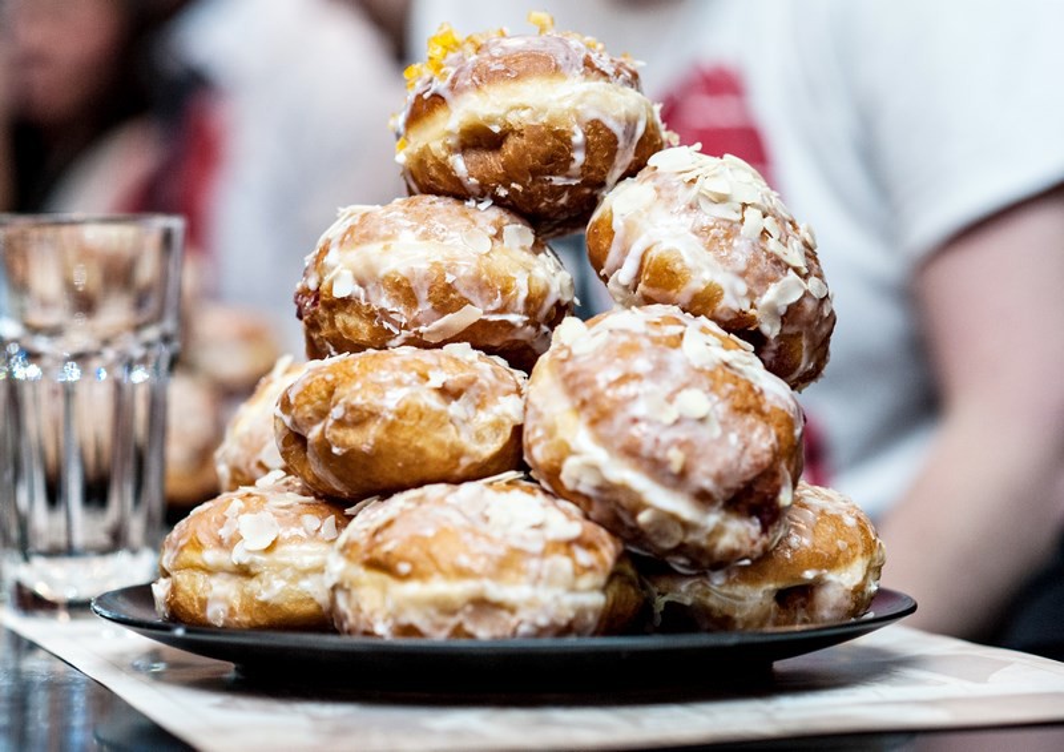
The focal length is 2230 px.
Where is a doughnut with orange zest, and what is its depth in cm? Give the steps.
Position in the image: (524, 123)
Endpoints: (399, 115), (668, 136)
Apparent span = √((668 - 399)² + (136 - 115)²) = 270 px
Real span ≈ 9.0 cm
Distance from the camera = focal length × real span / apparent span = 2230 × 9.0 / 270 = 74.3 cm
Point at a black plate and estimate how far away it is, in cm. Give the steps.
Position in the image: (491, 658)
Endpoints: (92, 604), (910, 611)
Apparent span = √((910 - 92)² + (611 - 604)²) = 818 px
Real span ≈ 23.7 cm
Distance from the camera = focal length × real span / apparent span = 2230 × 23.7 / 818 = 64.6 cm
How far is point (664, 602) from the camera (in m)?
0.70
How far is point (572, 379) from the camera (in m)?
0.67
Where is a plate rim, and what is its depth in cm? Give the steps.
Position in the image: (503, 643)
Endpoints: (91, 603), (915, 610)
Apparent span = √((915 - 91)² + (610 - 603)²) = 824 px
Real span ≈ 23.9 cm
Distance from the camera = focal length × real span / apparent span = 2230 × 23.9 / 824 = 64.7 cm
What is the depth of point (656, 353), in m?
0.67
